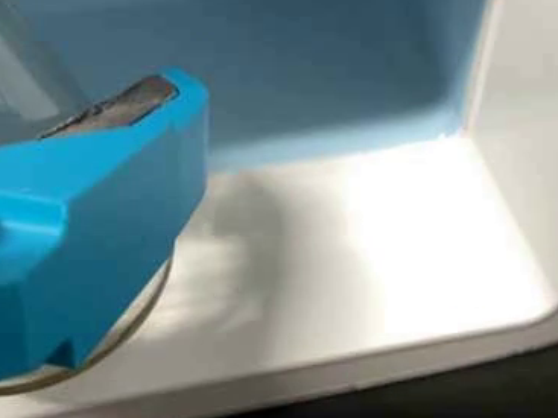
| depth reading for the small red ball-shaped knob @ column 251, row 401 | Not in the image. |
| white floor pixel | column 358, row 263 |
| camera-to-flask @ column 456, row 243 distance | Not in the image. |
